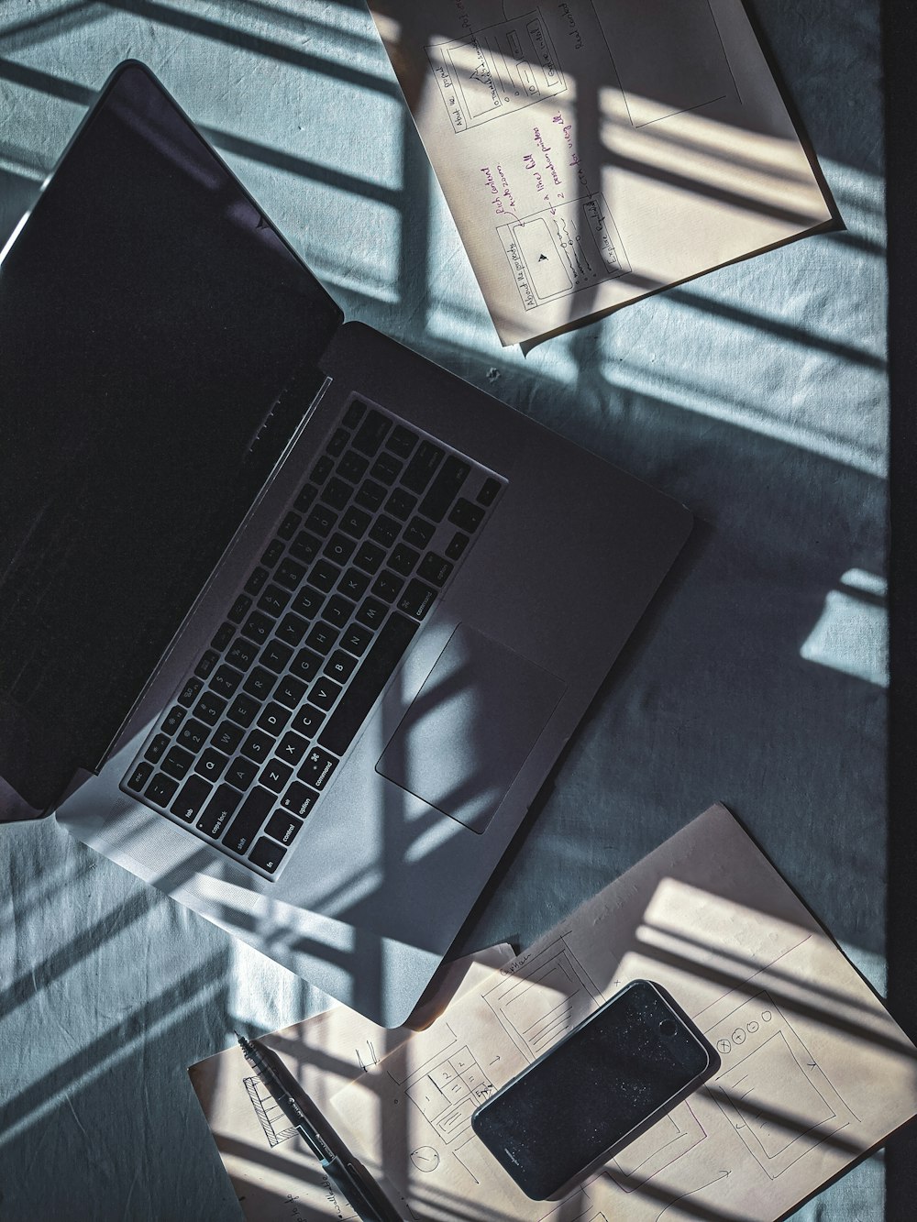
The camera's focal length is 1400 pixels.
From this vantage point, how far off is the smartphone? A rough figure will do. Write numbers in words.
Eighty-three centimetres

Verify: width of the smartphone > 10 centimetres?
Nope

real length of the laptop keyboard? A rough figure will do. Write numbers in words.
Twenty-seven centimetres

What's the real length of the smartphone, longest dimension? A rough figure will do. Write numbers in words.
Fourteen centimetres

